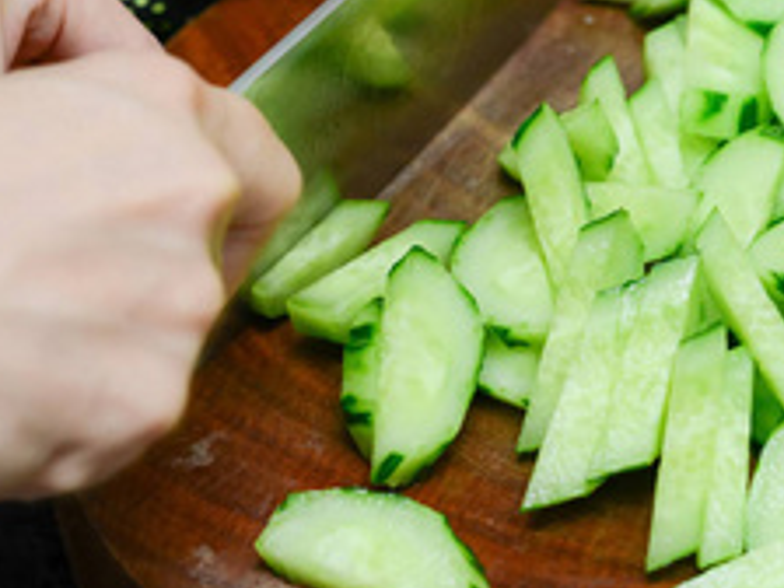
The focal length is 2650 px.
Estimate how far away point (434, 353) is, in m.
0.564
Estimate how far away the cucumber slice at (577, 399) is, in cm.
55.4
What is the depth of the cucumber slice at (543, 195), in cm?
60.1
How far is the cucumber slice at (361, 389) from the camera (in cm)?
56.6
